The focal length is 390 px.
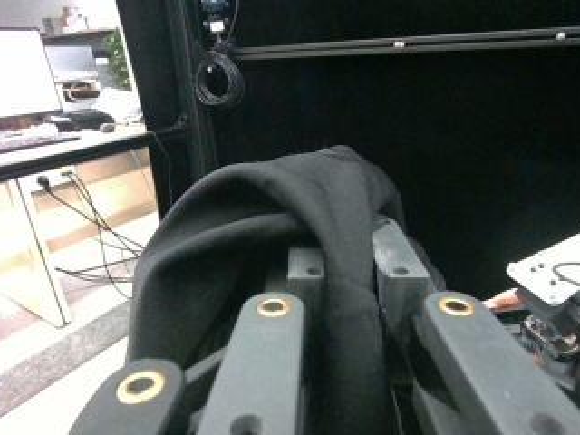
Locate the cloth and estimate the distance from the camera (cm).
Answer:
[269, 227], 10.1 cm

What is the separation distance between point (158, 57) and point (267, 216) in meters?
1.35

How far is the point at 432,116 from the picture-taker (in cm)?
102.0

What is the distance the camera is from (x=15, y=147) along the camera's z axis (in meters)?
1.40

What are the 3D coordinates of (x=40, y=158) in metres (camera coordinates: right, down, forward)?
(-0.682, -0.162, 1.102)

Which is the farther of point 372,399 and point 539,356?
point 539,356

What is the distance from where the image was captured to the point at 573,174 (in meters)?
0.89

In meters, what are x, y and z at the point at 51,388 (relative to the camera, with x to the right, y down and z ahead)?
(-0.301, 0.217, 0.507)

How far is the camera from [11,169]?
104.6 cm

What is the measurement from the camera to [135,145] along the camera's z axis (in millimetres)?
1295

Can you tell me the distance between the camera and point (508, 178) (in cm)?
97.0

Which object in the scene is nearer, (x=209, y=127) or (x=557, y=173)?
(x=557, y=173)

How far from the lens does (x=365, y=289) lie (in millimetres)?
84

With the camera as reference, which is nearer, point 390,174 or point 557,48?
point 557,48

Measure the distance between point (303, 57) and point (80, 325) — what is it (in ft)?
4.52

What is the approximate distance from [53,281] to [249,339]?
180.7cm

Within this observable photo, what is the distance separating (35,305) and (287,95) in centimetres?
140.6

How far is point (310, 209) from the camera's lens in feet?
0.31
